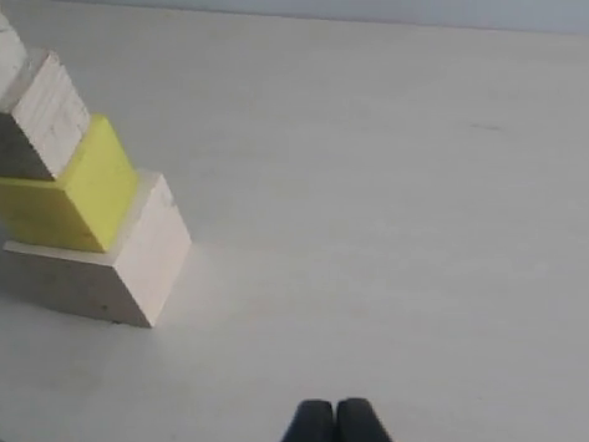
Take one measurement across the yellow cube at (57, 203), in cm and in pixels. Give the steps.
True size ≈ 8.3 cm
Opposite edges: (8, 227), (132, 167)
Size in the image = √((132 - 8)² + (227 - 167)²) = 138 px
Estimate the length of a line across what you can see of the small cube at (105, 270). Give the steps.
True size ≈ 11.5 cm
Opposite edges: (44, 303), (186, 228)
Size in the image = √((186 - 44)² + (303 - 228)²) = 161 px
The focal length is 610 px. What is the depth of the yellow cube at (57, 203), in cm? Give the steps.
Depth = focal length × true size / size in the image = 610 × 8.3 / 138 = 36.7 cm
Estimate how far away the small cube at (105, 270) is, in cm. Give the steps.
Depth = focal length × true size / size in the image = 610 × 11.5 / 161 = 43.6 cm
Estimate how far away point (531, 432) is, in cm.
38.1
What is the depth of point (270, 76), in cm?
60.1
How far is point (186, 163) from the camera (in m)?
0.542
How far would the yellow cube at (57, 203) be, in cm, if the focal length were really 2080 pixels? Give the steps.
Depth = focal length × true size / size in the image = 2080 × 8.3 / 138 = 125.1 cm
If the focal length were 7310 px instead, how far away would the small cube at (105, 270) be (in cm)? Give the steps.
Depth = focal length × true size / size in the image = 7310 × 11.5 / 161 = 522.1 cm
